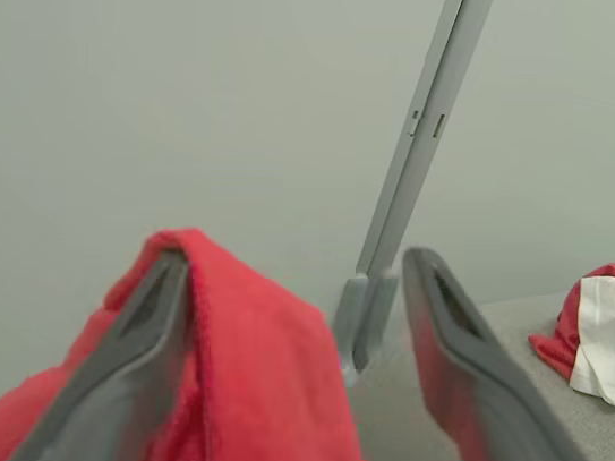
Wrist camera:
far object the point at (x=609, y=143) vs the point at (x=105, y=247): the point at (x=609, y=143)
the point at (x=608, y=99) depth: 994 mm
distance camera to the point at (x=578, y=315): 506 mm
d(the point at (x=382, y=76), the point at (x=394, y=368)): 362 mm
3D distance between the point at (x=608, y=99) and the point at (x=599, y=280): 614 mm
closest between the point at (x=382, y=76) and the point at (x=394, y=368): the point at (x=394, y=368)
